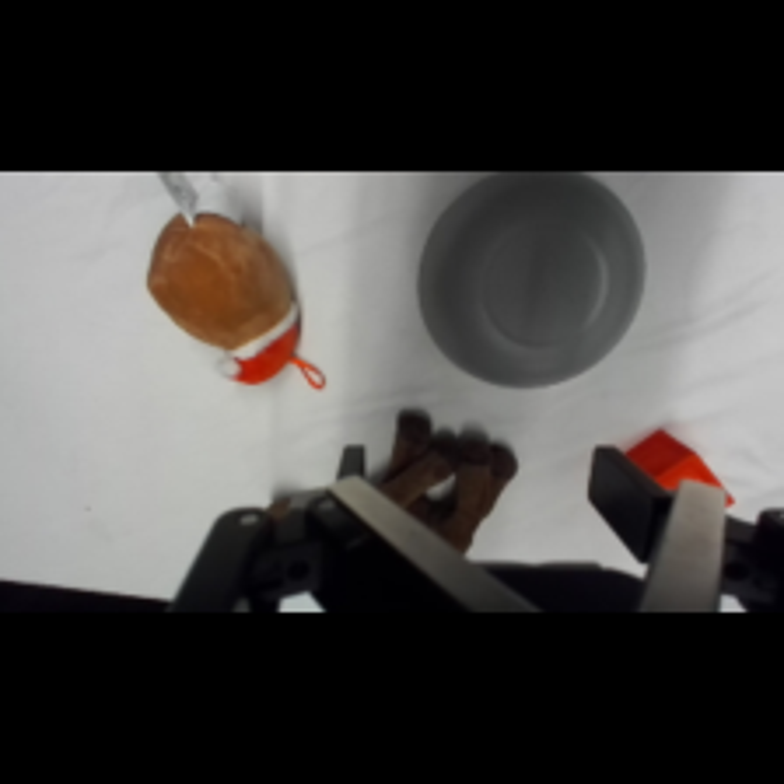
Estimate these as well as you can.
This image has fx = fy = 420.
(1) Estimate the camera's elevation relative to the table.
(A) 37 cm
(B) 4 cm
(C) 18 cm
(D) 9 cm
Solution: (A)
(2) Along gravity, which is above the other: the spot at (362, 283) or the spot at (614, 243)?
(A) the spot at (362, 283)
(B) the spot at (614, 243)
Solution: (B)
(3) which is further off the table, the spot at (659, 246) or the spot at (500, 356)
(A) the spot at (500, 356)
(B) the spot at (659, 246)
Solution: (A)
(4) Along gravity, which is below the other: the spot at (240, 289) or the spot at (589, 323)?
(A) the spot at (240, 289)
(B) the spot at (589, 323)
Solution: (B)
